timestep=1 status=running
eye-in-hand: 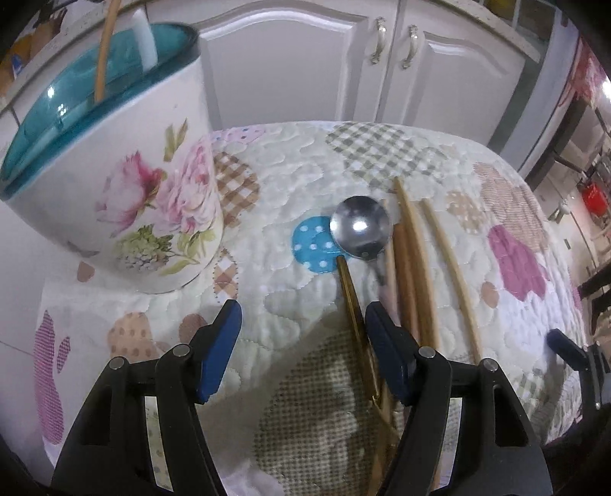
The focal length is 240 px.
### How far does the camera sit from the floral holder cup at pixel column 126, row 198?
The camera is 6.4 cm from the floral holder cup at pixel column 126, row 198.

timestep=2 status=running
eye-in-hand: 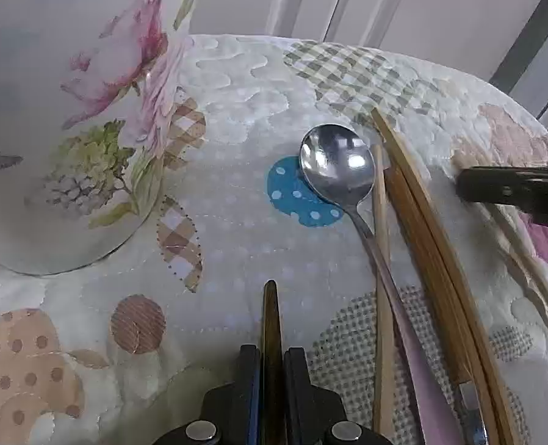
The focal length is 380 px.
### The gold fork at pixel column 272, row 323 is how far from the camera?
I'd say 13.2 cm.

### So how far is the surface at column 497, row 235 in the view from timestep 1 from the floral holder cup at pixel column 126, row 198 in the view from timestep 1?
~26.1 cm

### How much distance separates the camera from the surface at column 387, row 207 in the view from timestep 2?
18.1 cm, roughly.

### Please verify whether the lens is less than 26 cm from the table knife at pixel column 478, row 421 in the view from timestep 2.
Yep

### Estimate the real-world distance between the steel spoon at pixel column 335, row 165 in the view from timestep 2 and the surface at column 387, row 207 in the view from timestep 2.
About 3.5 cm, straight-line.

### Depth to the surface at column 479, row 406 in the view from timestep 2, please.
12.2 cm or so.

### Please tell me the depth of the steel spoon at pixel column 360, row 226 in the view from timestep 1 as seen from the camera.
Roughly 14.2 cm from the viewpoint.

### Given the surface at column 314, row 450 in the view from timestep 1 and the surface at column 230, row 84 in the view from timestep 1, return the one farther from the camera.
The surface at column 230, row 84 in the view from timestep 1 is more distant.

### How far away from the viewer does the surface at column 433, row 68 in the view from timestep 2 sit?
The camera is 30.9 cm from the surface at column 433, row 68 in the view from timestep 2.

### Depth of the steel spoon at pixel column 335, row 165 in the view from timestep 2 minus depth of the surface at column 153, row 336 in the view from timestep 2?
by 5.3 cm

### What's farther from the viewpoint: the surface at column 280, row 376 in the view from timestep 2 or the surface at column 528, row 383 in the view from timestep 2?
The surface at column 528, row 383 in the view from timestep 2 is more distant.

